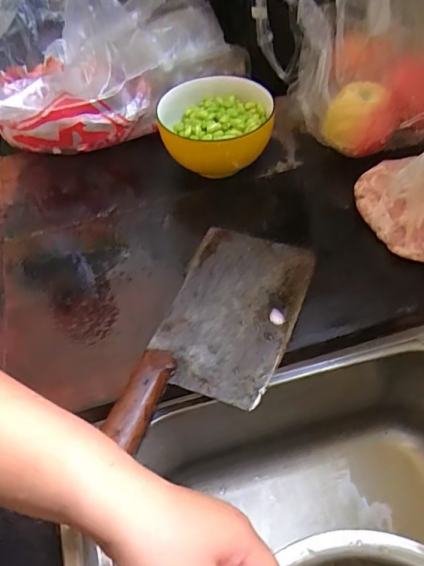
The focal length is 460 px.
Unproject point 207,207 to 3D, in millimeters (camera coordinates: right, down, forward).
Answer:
(-5, -93, 572)

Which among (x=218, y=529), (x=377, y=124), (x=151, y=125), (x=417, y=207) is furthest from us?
(x=151, y=125)

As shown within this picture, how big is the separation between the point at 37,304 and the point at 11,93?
0.735 feet

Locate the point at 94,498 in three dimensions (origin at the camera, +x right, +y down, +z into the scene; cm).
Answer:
(-6.0, 11.1, 23.7)

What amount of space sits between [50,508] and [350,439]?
0.381 meters

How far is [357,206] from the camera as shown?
504 mm

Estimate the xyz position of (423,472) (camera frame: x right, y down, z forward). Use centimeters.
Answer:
(23.9, 21.4, 52.3)

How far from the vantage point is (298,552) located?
1.394ft

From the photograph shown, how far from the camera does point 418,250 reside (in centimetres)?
45.4

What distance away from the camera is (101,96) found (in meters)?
0.521

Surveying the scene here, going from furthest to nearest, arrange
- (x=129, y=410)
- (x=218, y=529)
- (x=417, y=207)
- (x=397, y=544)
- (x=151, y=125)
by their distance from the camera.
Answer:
(x=151, y=125)
(x=417, y=207)
(x=397, y=544)
(x=129, y=410)
(x=218, y=529)

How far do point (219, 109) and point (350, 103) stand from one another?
0.489 feet

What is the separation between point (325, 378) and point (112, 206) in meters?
0.314

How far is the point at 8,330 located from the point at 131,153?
0.278 meters

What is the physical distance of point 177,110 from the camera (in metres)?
0.562

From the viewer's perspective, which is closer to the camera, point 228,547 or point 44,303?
point 228,547

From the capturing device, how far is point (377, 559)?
16.55 inches

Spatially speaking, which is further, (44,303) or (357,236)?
(357,236)

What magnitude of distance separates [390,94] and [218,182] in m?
0.216

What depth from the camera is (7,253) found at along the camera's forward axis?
500 mm

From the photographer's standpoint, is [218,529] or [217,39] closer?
[218,529]

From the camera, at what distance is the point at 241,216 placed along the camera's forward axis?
1.912 ft

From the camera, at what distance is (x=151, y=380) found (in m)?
0.361
